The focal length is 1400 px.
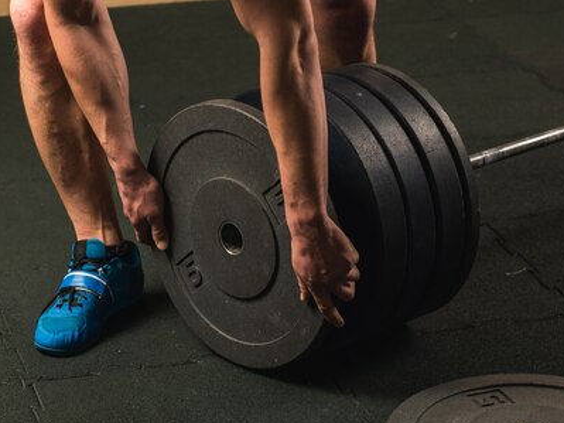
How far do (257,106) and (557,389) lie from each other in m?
0.62

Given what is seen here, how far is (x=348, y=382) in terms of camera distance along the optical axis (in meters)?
2.20

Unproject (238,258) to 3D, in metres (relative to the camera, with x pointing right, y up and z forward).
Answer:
(-0.07, -0.07, 2.17)

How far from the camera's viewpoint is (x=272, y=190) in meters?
2.08

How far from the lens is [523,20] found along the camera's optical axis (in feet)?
13.1

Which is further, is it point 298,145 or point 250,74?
point 250,74

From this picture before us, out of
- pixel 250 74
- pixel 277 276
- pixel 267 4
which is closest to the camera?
pixel 267 4

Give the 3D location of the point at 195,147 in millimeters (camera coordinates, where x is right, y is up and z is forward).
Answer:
(-136, 100, 2210)

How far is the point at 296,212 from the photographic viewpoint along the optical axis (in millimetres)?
1962

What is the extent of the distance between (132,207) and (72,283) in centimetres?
19

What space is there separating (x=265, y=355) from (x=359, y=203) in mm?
301

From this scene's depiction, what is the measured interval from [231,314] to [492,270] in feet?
1.92

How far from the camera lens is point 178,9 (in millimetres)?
4135

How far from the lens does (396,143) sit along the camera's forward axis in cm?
209

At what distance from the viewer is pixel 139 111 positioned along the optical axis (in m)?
3.38

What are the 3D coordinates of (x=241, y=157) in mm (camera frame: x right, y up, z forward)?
(-62, 82, 2127)

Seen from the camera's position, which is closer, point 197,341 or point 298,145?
point 298,145

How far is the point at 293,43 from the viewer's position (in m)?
1.83

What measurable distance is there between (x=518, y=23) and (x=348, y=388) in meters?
2.05

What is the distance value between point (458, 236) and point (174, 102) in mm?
1427

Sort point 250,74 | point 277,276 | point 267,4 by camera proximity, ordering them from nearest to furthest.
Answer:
point 267,4
point 277,276
point 250,74

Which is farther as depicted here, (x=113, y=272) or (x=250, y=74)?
(x=250, y=74)

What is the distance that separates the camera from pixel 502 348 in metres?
2.28
